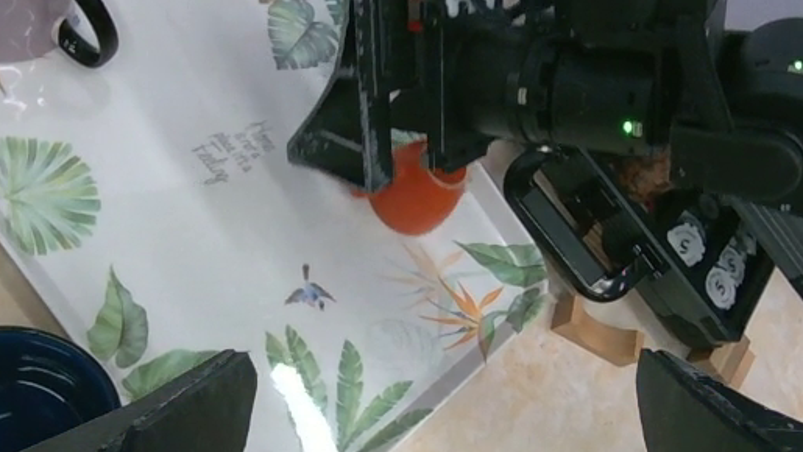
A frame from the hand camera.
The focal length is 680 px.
(1) Is the glossy dark-blue mug farther from the left or right edge of the photo?
Solution: right
(2) From the camera's view, which way should the gripper move to get away from the glossy dark-blue mug: right or left?
Solution: right
